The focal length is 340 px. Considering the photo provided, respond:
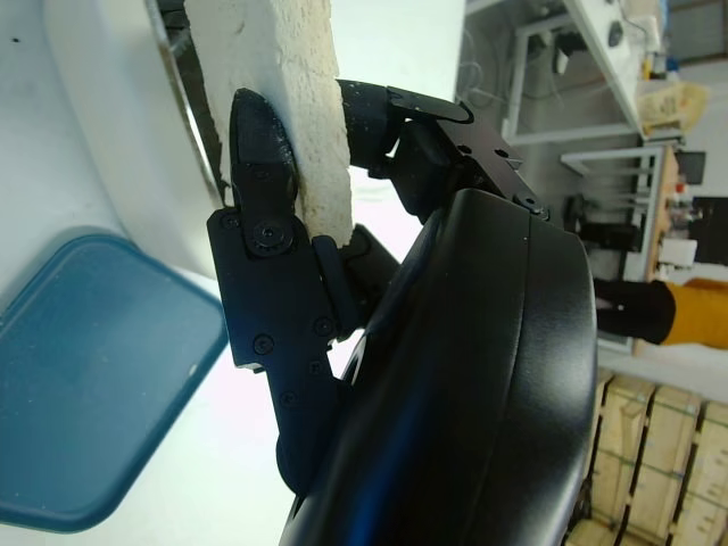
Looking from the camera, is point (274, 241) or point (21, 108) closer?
point (274, 241)

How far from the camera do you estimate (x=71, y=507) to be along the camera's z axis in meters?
0.313

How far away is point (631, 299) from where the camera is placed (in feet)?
8.114

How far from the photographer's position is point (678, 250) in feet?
9.541

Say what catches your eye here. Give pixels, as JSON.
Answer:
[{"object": "slice", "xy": [280, 102]}]

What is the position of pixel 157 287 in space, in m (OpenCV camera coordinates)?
(-0.193, 0.020, 0.340)

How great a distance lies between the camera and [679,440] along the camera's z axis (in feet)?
7.544

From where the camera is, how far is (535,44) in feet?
7.663

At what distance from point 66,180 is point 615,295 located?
316.7 centimetres

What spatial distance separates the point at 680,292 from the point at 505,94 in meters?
1.861

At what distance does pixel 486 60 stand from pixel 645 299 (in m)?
2.006

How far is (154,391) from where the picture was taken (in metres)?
0.351

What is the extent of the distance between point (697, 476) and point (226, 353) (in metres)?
3.329

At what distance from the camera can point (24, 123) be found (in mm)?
259

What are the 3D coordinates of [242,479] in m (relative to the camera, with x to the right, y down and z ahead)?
(-0.139, 0.271, 0.434)

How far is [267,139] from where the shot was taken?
87 millimetres

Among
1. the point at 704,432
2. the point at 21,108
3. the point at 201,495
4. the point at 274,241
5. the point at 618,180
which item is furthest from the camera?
the point at 618,180

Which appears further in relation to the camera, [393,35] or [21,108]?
[393,35]
